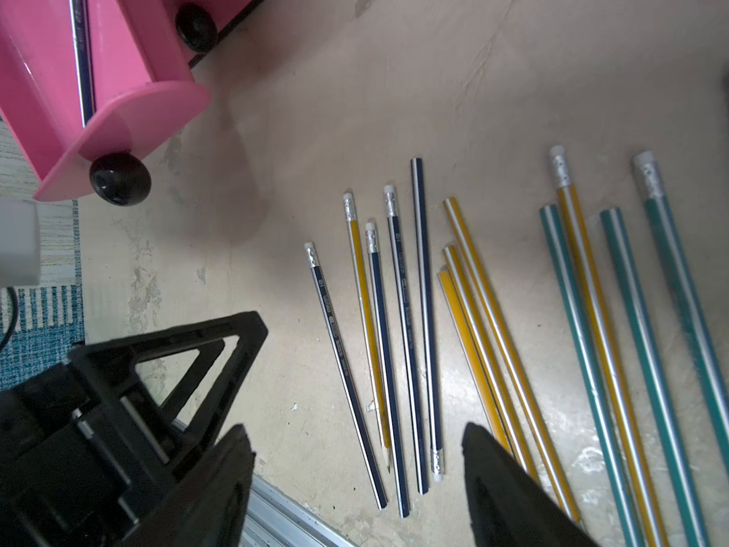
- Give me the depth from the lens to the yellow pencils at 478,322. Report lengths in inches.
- 7.0 in
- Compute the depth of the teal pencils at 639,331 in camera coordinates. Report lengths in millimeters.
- 141 mm
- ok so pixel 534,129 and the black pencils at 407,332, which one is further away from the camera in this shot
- the black pencils at 407,332
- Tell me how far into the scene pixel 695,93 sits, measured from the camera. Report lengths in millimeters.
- 131 mm
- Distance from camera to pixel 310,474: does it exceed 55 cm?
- no
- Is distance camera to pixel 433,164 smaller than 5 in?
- no
